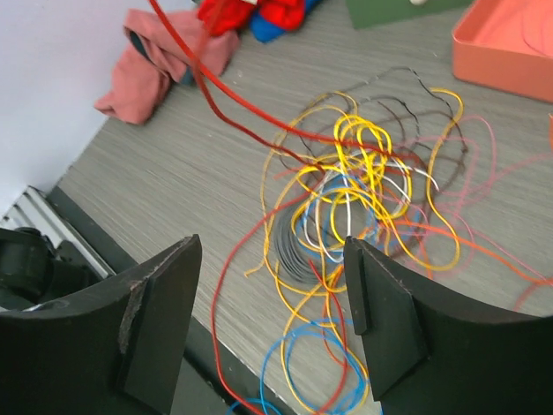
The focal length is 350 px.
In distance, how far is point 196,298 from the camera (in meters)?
0.432

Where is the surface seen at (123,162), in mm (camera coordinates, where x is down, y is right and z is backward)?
(-79, -266, -601)

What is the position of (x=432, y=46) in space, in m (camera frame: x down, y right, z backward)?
(-0.205, 0.199, -0.433)

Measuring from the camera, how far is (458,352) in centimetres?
6.0

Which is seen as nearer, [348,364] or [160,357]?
[160,357]

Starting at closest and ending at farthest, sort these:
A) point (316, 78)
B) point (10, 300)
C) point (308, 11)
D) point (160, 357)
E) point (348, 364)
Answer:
point (160, 357) → point (348, 364) → point (10, 300) → point (316, 78) → point (308, 11)

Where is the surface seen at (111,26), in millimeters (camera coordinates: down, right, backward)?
(-354, -324, -671)

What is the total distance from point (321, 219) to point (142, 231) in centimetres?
27.9

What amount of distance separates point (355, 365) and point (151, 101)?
20.36 inches

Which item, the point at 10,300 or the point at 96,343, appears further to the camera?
the point at 10,300

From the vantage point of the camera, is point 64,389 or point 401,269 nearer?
point 64,389

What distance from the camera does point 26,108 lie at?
627 mm

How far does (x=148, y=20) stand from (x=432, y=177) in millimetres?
489

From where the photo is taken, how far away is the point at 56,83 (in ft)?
2.116

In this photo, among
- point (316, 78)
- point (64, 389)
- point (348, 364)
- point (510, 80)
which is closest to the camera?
point (64, 389)

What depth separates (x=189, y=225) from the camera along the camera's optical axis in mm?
483

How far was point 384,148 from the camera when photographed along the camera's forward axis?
1.321 ft

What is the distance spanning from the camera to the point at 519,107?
35.9 cm

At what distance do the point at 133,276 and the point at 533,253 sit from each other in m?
0.342

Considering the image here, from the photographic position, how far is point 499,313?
7.0 centimetres

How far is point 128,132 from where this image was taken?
629mm

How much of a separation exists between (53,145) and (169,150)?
297 mm

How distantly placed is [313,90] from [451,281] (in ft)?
1.008
